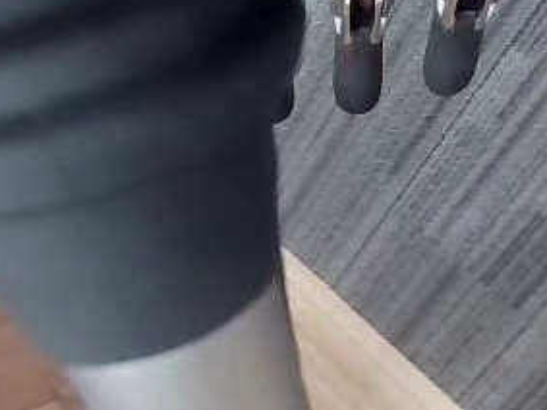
point (414, 70) depth (from camera): 57.9 centimeters
point (393, 140) distance to camera: 59.5 centimeters
point (343, 335) depth: 57.5 centimeters
point (372, 211) depth estimate: 61.2 centimeters
real distance point (372, 211) to point (343, 335): 13.3 centimeters
point (339, 165) depth from viewpoint: 62.6 centimeters
